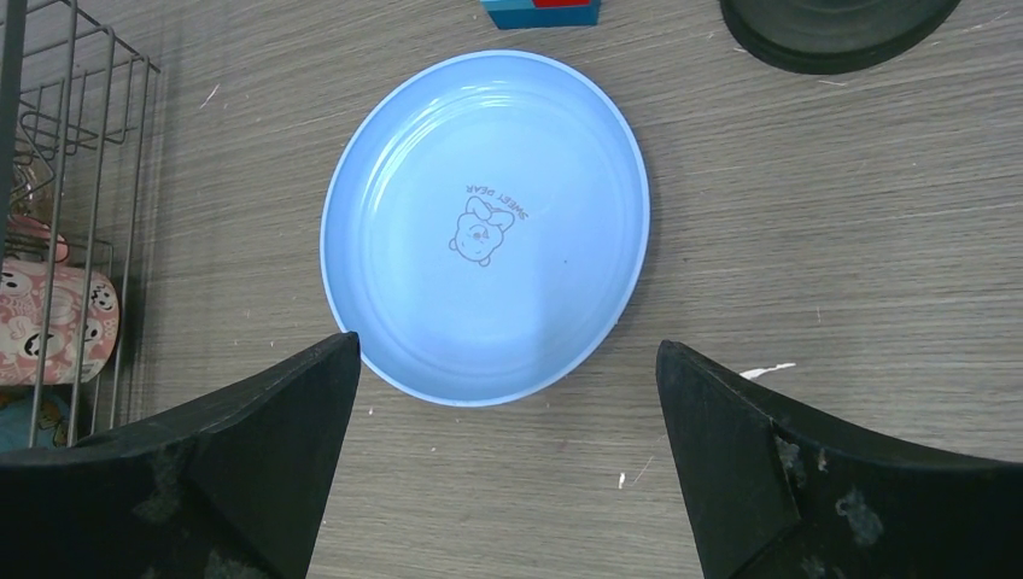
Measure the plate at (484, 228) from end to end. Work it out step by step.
True size: about 19.8 cm
Endpoints: (440, 403), (528, 53)
Size in the image = sqrt((528 - 440)^2 + (403 - 53)^2) = 361 px
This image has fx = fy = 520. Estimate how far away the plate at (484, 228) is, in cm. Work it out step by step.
Distance from the camera = focal length * true size / size in the image = 520 * 19.8 / 361 = 28.5 cm
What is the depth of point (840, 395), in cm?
23.9
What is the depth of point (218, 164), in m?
0.40
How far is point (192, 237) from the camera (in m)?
0.41
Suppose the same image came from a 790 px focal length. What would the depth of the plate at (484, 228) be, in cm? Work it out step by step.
Distance from the camera = focal length * true size / size in the image = 790 * 19.8 / 361 = 43.3 cm
